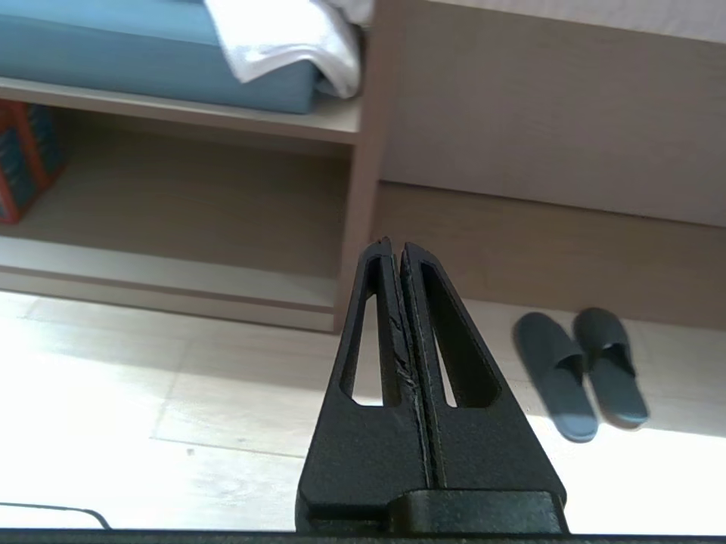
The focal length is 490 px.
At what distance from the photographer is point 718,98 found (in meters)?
1.090

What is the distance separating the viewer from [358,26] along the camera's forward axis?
71.7 cm

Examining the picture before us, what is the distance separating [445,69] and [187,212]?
64.7 cm

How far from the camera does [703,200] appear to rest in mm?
1271

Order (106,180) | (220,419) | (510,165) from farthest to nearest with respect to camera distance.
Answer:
(510,165)
(106,180)
(220,419)

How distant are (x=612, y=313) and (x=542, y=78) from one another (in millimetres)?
537

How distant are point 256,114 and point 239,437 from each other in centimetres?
49.3

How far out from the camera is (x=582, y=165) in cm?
122.8

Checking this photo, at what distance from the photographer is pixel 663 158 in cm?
119.9

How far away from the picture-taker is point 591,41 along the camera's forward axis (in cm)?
103.1

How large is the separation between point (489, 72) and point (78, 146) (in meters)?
0.960

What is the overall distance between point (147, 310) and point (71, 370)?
16.5 centimetres

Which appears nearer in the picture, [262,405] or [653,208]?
[262,405]

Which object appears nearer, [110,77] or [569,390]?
[110,77]

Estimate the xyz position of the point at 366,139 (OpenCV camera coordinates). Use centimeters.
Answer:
(0.5, -17.7, 65.3)

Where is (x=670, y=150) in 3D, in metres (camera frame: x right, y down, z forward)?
(0.747, -0.295, 1.182)

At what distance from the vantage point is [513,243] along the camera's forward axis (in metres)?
1.180

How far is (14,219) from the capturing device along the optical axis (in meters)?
0.936

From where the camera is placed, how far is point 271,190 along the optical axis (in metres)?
1.098

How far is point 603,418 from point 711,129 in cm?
76.1

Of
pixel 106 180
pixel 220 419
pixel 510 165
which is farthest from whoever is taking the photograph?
pixel 510 165

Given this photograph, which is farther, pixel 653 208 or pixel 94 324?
pixel 653 208

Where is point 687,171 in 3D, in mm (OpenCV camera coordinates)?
(810, -250, 1217)
